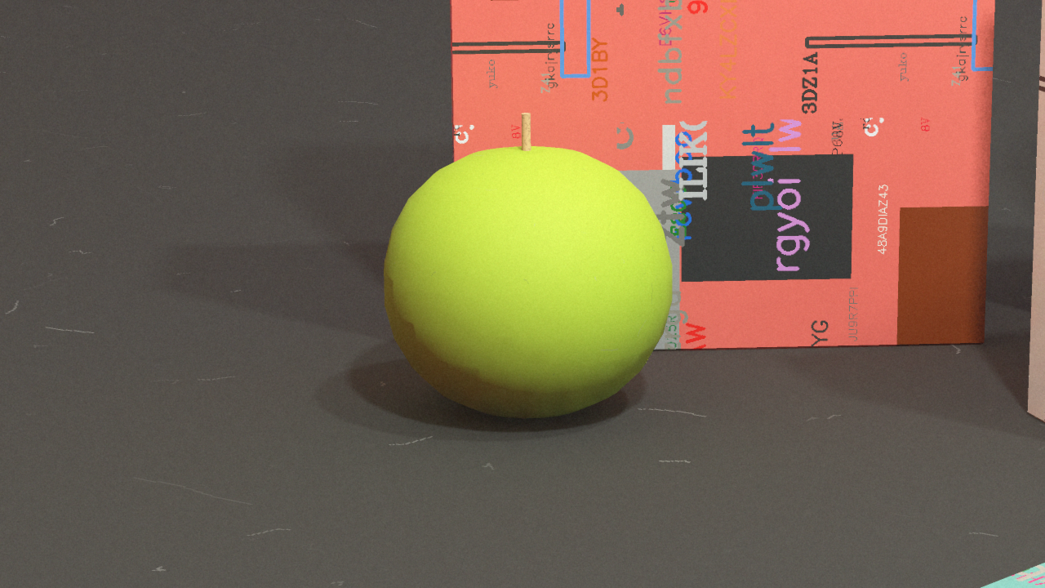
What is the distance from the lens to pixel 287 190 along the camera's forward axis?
107.1 centimetres

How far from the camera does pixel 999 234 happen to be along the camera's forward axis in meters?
0.98

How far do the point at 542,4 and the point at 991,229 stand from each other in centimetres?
25.1

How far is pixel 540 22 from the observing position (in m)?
0.81

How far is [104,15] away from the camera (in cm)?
152.2

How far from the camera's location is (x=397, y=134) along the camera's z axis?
1.18 meters

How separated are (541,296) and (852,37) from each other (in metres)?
0.15

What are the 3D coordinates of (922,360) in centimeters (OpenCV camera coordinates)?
(11.9, 2.0, 82.6)

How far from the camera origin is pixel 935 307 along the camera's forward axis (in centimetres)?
83.9

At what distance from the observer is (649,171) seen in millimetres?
825

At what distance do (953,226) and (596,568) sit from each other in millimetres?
227

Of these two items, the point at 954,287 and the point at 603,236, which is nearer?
the point at 603,236

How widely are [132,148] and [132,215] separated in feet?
0.42

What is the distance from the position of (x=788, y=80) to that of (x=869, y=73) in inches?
0.95

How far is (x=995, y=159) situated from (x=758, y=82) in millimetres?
318

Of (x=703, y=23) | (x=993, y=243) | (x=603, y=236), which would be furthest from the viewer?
(x=993, y=243)

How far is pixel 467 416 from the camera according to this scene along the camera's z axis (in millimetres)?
775

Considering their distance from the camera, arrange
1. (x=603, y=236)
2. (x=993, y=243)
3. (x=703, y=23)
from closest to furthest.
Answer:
(x=603, y=236), (x=703, y=23), (x=993, y=243)

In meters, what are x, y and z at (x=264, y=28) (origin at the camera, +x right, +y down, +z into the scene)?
(-0.136, -0.141, 1.470)

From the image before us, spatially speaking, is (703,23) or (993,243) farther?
(993,243)

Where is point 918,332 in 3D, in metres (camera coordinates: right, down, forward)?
(0.120, 0.012, 0.840)

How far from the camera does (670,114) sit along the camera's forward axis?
821 millimetres
